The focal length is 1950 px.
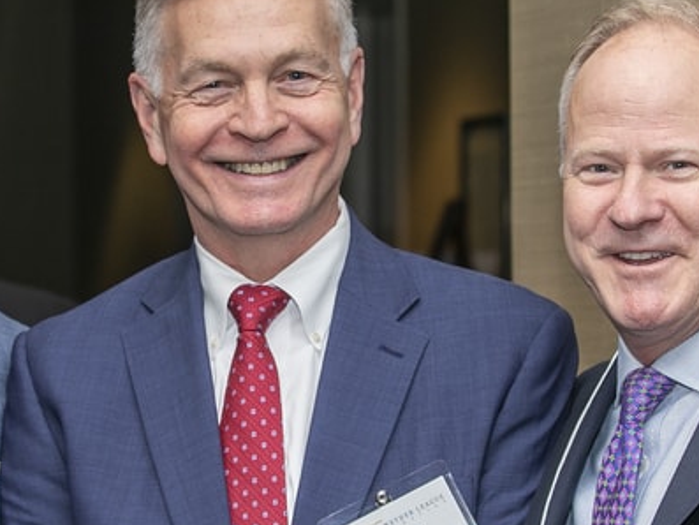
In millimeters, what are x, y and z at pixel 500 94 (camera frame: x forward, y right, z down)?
(7927, 609, -678)

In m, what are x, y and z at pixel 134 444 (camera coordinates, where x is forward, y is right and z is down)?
(2.44, -0.27, 0.23)

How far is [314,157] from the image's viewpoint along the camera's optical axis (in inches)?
96.5

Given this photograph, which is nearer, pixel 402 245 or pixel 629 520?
pixel 629 520

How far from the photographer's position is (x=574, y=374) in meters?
2.57

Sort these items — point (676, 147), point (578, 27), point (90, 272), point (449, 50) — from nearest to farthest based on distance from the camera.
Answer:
1. point (676, 147)
2. point (578, 27)
3. point (449, 50)
4. point (90, 272)

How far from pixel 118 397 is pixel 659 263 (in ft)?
2.36

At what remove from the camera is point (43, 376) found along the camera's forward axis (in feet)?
8.32

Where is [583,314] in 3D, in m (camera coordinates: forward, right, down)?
(3.20, 0.38, 0.09)

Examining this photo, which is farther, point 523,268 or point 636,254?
point 523,268

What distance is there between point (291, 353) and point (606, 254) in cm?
46

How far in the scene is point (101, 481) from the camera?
95.9 inches

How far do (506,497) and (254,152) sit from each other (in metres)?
0.53

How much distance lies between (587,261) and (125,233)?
10443 millimetres

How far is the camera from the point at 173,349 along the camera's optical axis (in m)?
2.50

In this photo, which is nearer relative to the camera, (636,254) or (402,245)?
(636,254)

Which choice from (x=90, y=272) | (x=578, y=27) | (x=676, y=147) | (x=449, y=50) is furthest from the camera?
(x=90, y=272)

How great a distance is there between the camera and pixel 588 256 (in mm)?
2270

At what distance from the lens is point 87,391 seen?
2.50 meters

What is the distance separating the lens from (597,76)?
2.26 m

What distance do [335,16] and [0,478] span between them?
29.3 inches

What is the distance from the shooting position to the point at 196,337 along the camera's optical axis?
2.50 meters

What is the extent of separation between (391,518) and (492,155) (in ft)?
18.9
